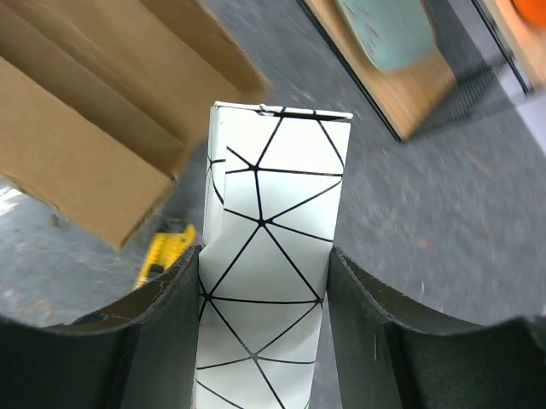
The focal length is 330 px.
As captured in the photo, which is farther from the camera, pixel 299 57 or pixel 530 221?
pixel 530 221

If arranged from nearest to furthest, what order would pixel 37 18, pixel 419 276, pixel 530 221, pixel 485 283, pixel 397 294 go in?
pixel 397 294 < pixel 37 18 < pixel 419 276 < pixel 485 283 < pixel 530 221

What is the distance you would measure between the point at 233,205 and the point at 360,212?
30.4 cm

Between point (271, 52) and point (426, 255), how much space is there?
323 millimetres

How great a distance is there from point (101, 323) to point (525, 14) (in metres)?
0.382

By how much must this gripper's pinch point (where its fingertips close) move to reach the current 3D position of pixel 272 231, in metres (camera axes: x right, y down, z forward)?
(0.002, -0.011, -0.022)

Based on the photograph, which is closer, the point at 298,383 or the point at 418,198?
the point at 298,383

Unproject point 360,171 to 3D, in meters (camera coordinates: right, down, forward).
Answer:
(0.109, -0.041, 0.410)

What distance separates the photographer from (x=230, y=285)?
13.0cm

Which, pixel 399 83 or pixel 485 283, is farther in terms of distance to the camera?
pixel 485 283

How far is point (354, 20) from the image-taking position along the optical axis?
0.398 m

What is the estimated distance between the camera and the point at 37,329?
42 mm

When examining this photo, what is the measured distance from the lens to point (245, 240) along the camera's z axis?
0.127 m

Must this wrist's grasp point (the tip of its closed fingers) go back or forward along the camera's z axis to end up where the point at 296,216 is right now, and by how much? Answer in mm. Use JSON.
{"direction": "back", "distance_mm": 23}

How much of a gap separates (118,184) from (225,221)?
0.401 feet

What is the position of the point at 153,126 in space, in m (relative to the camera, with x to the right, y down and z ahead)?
(-0.103, -0.069, 0.291)

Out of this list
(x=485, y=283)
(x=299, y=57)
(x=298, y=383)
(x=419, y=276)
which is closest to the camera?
(x=298, y=383)

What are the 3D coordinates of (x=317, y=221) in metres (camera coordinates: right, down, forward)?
(0.018, 0.006, 0.128)

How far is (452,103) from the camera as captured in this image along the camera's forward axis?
1.386 ft

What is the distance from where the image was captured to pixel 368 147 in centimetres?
41.9

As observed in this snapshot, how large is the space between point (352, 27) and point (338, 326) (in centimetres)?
37.9

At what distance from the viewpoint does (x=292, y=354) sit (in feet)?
0.457

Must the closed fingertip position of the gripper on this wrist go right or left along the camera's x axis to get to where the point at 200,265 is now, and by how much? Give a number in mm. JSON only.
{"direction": "left", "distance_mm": 25}

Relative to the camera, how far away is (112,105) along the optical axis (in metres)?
0.282

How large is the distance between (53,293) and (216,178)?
0.739 feet

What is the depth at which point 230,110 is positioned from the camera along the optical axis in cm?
11.7

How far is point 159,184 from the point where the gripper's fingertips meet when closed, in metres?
0.103
